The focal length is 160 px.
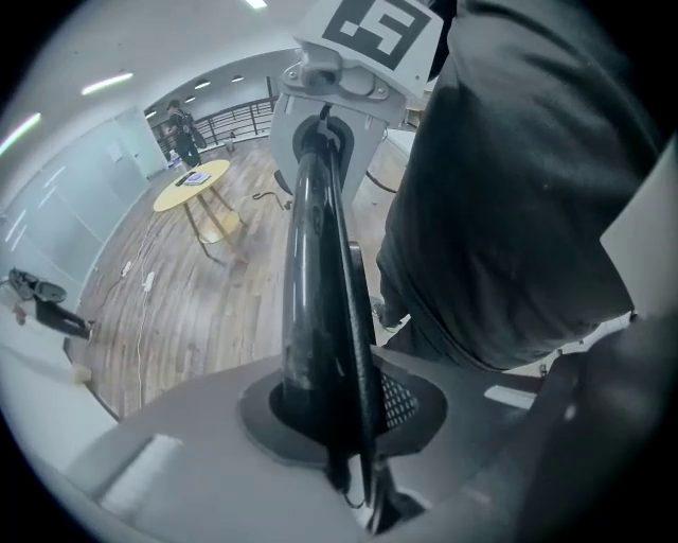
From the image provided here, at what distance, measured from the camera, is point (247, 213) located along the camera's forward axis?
1.551 metres

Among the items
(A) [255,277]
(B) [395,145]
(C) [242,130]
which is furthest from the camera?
(C) [242,130]

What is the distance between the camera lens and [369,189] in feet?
5.686

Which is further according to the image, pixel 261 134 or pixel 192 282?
pixel 261 134

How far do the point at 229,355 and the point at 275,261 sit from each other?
75.1cm

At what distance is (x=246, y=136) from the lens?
10.102ft

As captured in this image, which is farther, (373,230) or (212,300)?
(373,230)

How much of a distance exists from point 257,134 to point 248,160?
1545 mm

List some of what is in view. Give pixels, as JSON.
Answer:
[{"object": "bar", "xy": [319, 287]}]

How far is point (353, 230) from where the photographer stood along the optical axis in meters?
1.367

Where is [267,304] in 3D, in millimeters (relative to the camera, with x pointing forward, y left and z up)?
(1028, 474, -248)

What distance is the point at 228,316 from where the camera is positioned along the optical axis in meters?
0.963

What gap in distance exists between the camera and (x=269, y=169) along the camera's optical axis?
7.113 feet

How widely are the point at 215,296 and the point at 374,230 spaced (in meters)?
1.404

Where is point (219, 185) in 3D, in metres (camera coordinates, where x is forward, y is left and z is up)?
(1.963, 1.789, 1.276)

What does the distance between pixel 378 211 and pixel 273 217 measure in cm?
105.0

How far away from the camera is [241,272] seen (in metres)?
1.160

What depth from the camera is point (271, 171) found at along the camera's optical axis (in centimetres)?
211.9
